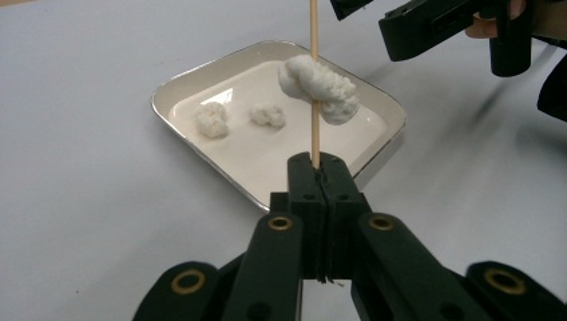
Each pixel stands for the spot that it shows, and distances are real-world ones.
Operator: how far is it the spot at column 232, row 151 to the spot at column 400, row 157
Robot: 0.125 metres
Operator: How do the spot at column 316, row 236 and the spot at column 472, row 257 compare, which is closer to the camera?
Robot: the spot at column 316, row 236
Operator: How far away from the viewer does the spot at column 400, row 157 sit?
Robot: 0.219 metres
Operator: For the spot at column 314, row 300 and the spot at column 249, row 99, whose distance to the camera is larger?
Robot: the spot at column 249, row 99
